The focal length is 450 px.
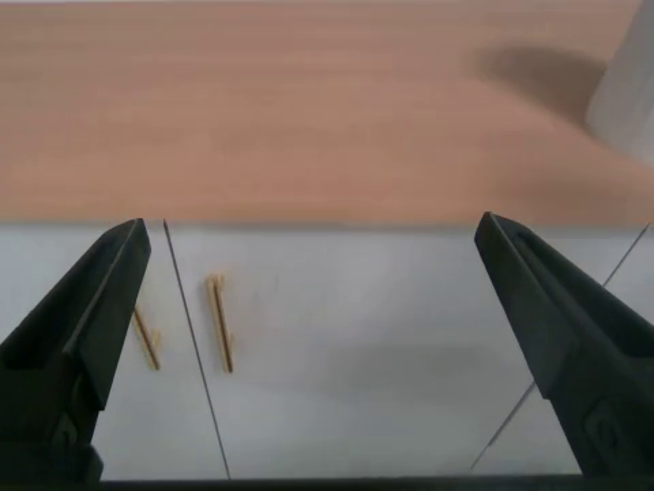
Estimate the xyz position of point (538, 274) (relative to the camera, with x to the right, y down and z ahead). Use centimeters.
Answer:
(4.8, 0.7, 10.6)

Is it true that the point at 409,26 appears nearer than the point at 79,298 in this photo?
No

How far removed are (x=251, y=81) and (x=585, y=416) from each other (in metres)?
0.458

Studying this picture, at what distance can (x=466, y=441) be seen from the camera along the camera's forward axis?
2.207 feet

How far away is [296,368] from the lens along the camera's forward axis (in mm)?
488

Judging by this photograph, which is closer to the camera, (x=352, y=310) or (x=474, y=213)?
(x=474, y=213)

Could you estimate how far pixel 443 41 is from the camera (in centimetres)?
59.3

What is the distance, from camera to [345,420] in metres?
0.601

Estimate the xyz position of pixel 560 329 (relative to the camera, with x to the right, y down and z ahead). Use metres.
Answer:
(0.047, 0.017, 0.094)

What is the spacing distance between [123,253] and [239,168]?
0.249 m

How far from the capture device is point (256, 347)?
17.72 inches

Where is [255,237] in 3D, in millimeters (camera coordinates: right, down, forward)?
(-55, -6, 331)

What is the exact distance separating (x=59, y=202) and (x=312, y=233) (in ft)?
0.615

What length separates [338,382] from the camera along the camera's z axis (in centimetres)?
51.6

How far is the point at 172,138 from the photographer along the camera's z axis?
375 millimetres

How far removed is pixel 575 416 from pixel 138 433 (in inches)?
26.09

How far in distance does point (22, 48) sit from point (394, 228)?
1.798 feet

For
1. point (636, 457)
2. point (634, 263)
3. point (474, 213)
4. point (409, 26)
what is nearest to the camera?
point (636, 457)

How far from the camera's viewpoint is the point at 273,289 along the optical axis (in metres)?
0.382

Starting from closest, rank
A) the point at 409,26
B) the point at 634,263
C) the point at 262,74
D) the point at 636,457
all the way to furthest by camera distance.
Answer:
1. the point at 636,457
2. the point at 634,263
3. the point at 262,74
4. the point at 409,26

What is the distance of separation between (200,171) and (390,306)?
204 millimetres

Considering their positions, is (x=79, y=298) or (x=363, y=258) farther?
(x=363, y=258)

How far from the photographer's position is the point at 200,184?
0.325 metres
